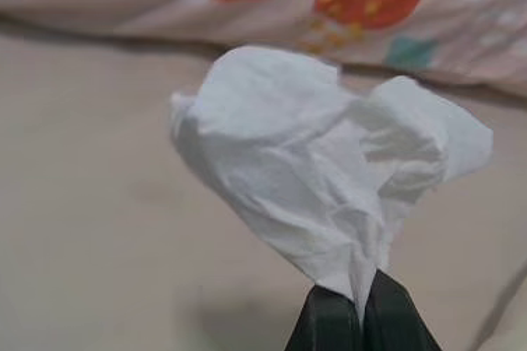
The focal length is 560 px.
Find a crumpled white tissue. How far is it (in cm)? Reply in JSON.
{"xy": [326, 169], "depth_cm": 9.9}
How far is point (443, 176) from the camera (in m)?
0.104
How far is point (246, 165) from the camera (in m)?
0.100
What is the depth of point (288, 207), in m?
0.101
